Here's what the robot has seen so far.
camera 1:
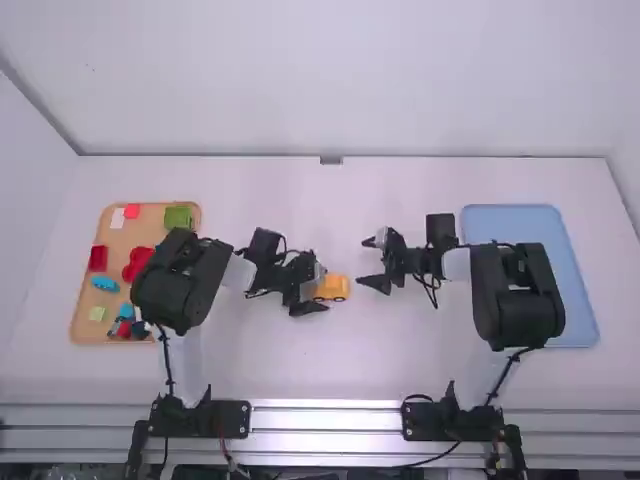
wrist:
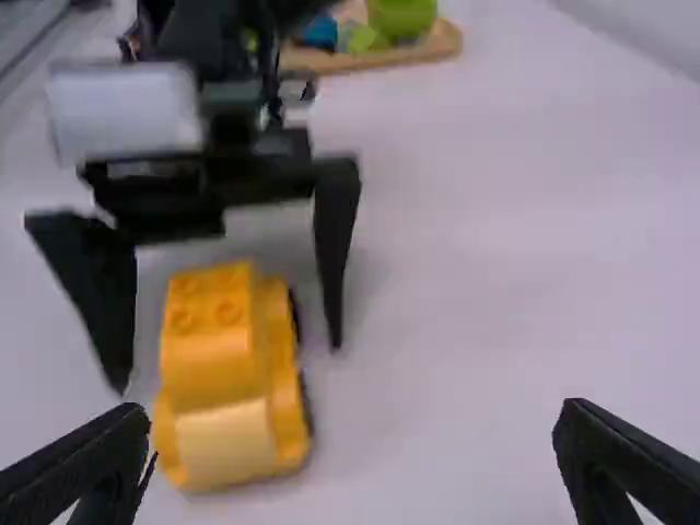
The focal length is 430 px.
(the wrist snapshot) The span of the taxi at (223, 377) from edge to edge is 5.1 cm.
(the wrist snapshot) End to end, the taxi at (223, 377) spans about 8.6 cm.
